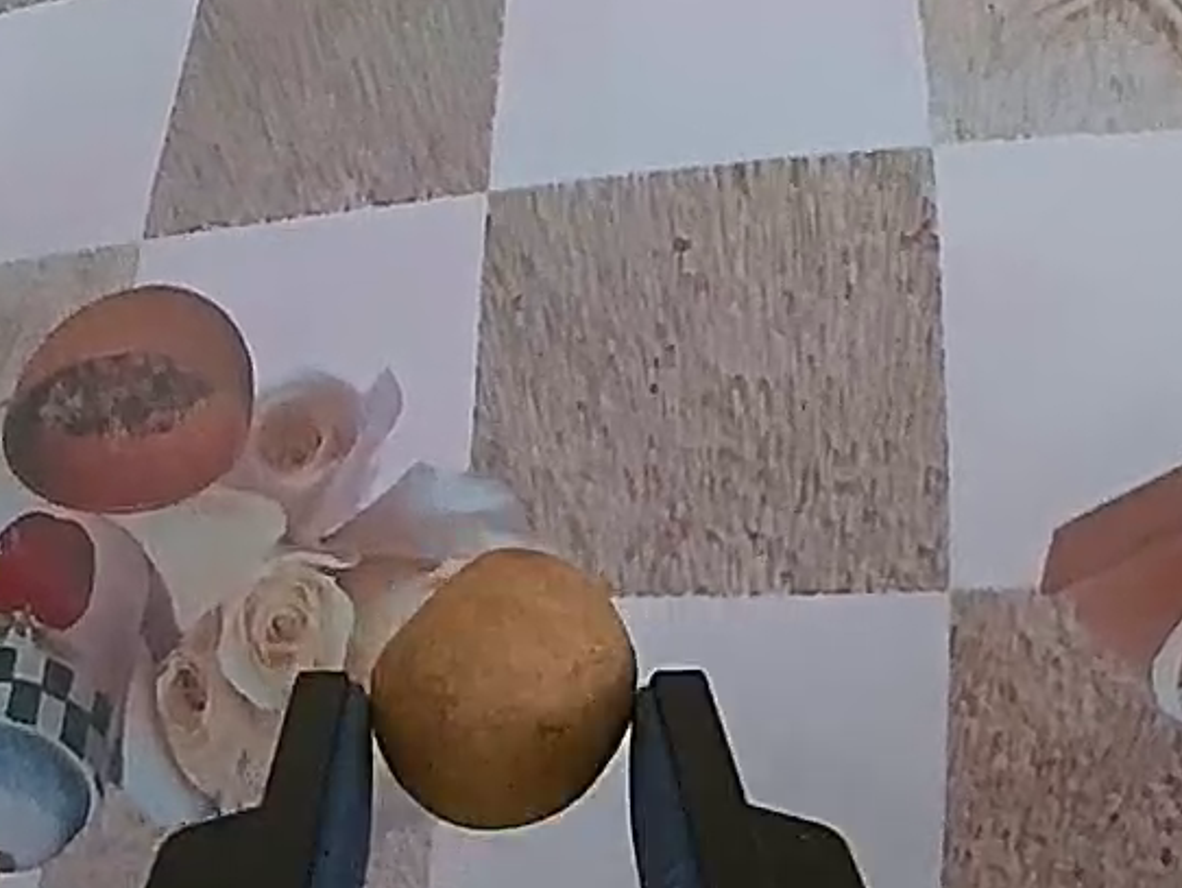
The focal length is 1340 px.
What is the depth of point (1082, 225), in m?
0.165
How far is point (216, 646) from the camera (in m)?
0.196
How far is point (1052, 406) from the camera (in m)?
0.159
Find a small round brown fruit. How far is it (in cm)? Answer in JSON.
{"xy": [509, 677], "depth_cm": 11.8}
